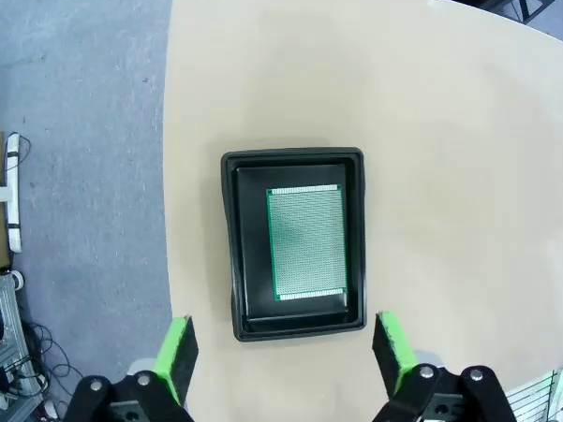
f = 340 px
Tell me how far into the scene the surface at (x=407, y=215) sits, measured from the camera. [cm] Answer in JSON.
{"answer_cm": 36.8}
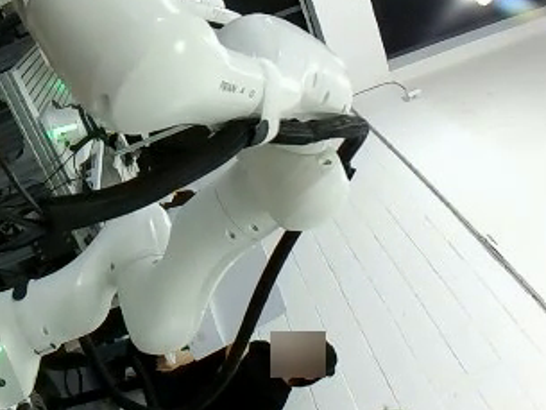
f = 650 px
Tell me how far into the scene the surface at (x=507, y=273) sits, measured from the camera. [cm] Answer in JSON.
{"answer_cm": 287.0}
